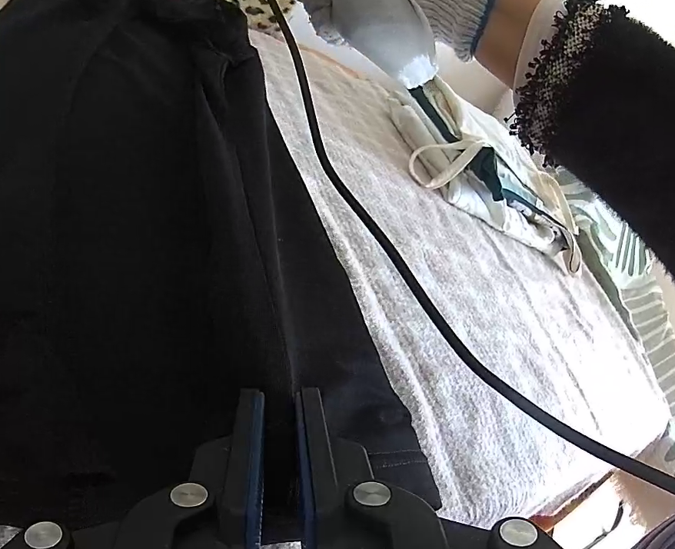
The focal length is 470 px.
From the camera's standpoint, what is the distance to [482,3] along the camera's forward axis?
219 millimetres

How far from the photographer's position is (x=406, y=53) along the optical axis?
24.1 cm

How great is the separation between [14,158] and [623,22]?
296 millimetres

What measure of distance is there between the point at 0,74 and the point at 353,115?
1.197 feet

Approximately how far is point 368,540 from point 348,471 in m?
0.017

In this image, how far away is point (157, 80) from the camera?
11.15 inches

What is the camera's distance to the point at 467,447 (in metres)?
0.229

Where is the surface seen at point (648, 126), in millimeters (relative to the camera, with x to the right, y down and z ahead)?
(160, -74, 194)

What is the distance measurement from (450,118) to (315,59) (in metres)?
0.202

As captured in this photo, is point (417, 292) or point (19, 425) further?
point (417, 292)

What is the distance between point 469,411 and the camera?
0.248m

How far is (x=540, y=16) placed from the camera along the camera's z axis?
0.209m

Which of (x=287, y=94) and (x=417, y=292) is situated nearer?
(x=417, y=292)

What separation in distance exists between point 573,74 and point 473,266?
207mm

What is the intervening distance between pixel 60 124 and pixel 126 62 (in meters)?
0.109

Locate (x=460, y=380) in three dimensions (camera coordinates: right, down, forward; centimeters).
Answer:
(7.2, 6.0, 26.3)

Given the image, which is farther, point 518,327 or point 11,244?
point 518,327

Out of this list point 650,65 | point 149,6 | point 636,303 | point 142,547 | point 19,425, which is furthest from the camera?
point 636,303

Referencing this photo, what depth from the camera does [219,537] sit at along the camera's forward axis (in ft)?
0.224

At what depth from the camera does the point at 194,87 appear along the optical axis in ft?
0.962

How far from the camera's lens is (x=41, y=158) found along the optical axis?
0.567ft

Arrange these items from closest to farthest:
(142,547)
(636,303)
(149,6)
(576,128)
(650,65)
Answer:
(142,547) → (650,65) → (576,128) → (149,6) → (636,303)

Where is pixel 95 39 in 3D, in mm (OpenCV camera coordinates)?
(-168, -171, 277)
